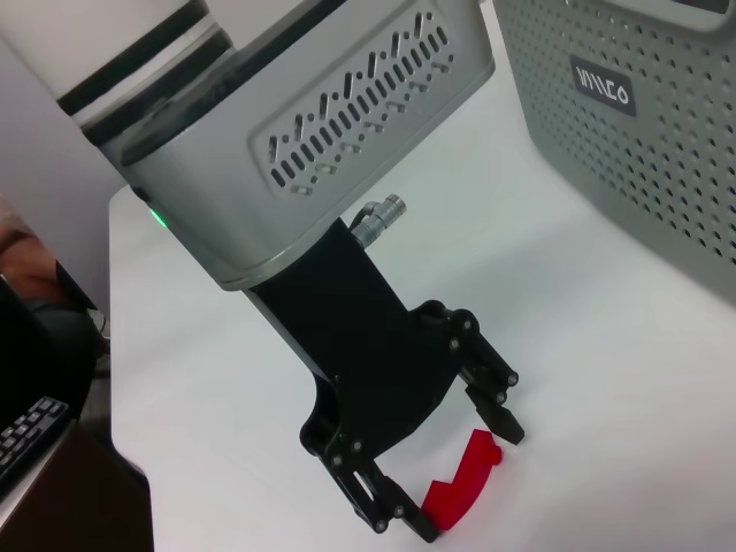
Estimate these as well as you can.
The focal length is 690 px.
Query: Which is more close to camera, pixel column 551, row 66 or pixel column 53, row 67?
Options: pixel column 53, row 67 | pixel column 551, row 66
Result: pixel column 53, row 67
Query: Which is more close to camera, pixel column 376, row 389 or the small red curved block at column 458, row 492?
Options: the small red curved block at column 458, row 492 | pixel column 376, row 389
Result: pixel column 376, row 389
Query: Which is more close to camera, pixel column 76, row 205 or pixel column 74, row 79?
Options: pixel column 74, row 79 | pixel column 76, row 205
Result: pixel column 74, row 79
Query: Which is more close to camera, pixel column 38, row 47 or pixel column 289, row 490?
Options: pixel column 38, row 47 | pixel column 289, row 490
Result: pixel column 38, row 47
